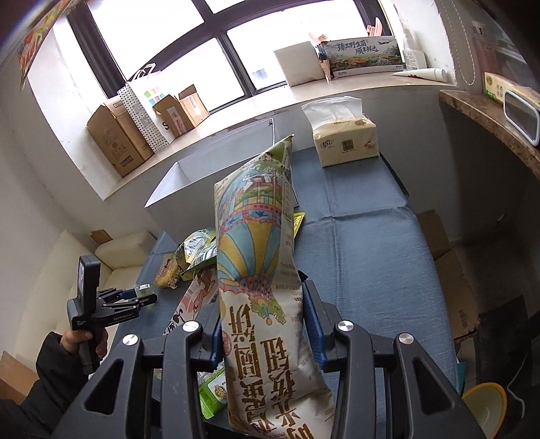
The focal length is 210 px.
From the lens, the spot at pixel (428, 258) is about 0.21 m away.
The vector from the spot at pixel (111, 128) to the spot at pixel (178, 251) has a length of 0.86 m.
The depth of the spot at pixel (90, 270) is 0.22 m.
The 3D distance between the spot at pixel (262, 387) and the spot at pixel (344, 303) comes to 0.18 m.
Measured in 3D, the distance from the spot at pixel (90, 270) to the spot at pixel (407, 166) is 0.78 m.
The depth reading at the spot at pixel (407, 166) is 0.50 m.
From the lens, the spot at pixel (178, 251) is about 0.32 m away.
